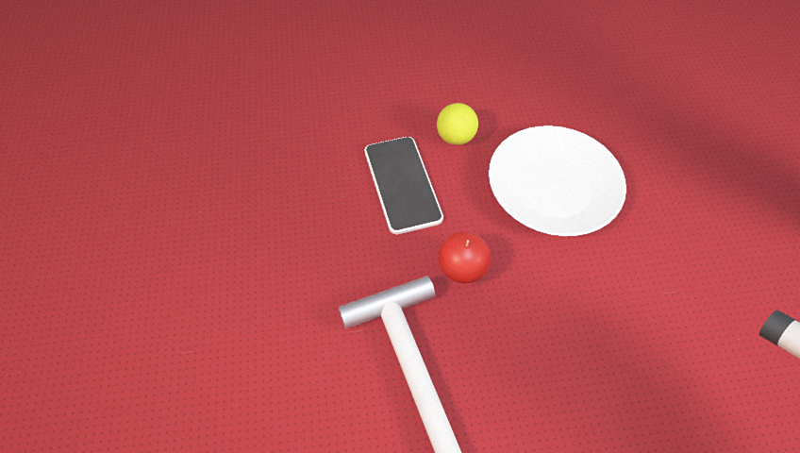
In camera coordinates, the ball @ (x=457, y=124) has a depth of 76 centimetres.
The camera depth at the plate @ (x=558, y=180) is 77 centimetres.
The depth of the spot at pixel (x=102, y=10) minus the depth of the phone @ (x=403, y=185) comes out to 19 centimetres.
The camera depth at the hammer @ (x=407, y=352) is 62 centimetres.
The spot at pixel (x=477, y=258) sits 65 centimetres from the camera.
Checking the spot at pixel (x=336, y=154) against the spot at pixel (x=353, y=326), the farther from the camera turns out to be the spot at pixel (x=336, y=154).
The depth offset of the spot at pixel (x=610, y=22) relative to the spot at pixel (x=364, y=299) is 29 centimetres.
